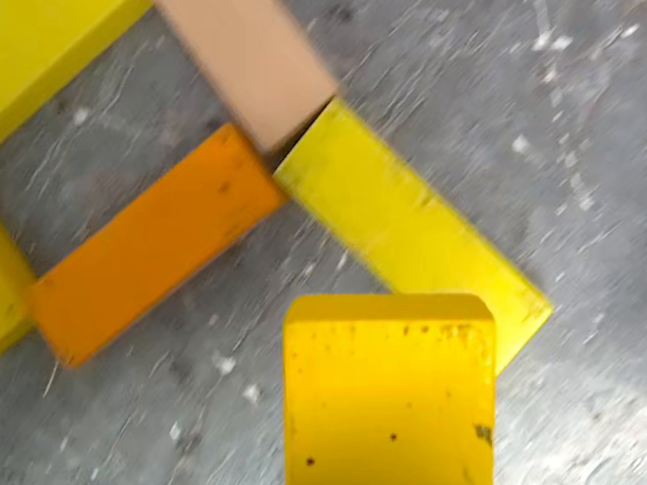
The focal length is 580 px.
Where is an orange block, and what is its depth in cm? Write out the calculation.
Location: (214, 194)
Edge pixels: (42, 333), (261, 159)
Size in the image = √((261 − 42)² + (333 − 159)²) = 280 px
Real size ≈ 8.9 cm
Distance = focal length × real size ÷ size in the image = 580 × 8.9 ÷ 280 = 18.4 cm
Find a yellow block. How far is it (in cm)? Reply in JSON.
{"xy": [392, 374], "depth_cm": 7.2}
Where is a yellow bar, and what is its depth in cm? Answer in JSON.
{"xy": [71, 0], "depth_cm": 17.9}
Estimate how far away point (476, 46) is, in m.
0.182
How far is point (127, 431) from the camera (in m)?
0.198
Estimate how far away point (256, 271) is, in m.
0.191
